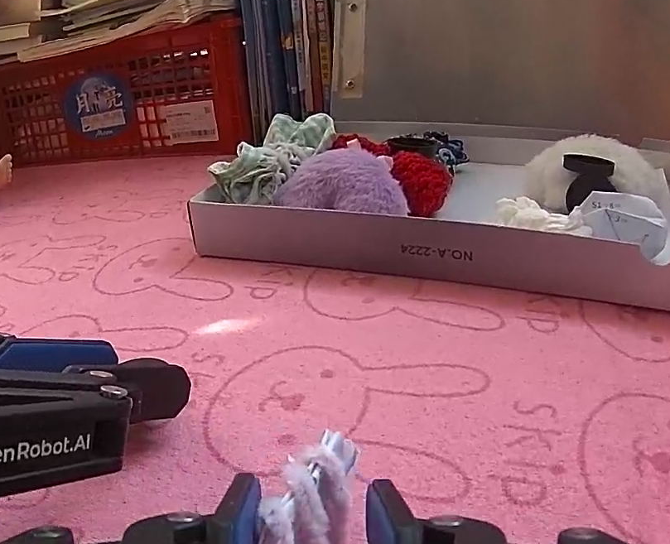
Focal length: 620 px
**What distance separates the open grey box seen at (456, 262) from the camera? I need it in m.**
0.306 m

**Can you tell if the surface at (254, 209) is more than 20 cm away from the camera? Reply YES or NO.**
YES

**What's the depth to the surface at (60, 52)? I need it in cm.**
53.7 cm

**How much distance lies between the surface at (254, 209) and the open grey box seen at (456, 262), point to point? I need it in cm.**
11.4 cm

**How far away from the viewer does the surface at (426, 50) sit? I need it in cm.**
52.0 cm

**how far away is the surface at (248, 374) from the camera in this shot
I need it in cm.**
25.5 cm

